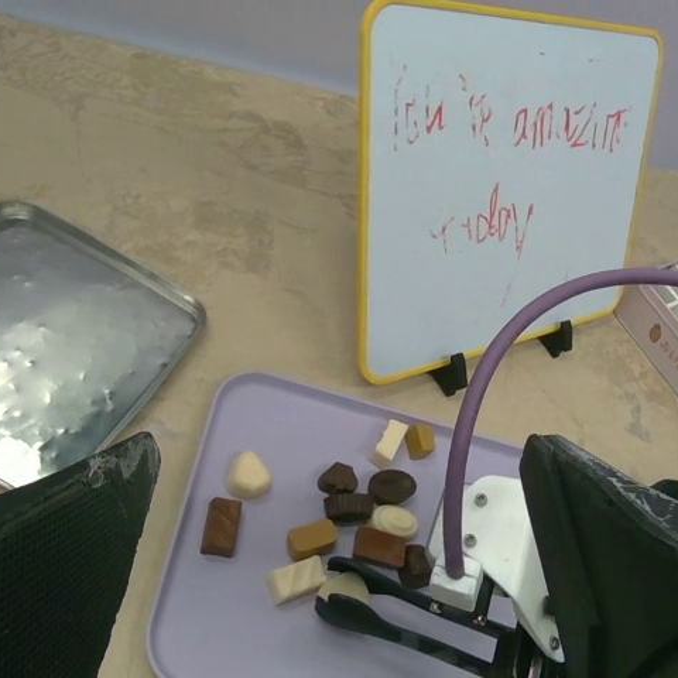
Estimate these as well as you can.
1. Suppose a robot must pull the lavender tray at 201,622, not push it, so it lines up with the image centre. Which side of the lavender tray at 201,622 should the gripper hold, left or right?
right
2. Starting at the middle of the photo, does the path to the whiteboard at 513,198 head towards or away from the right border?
towards
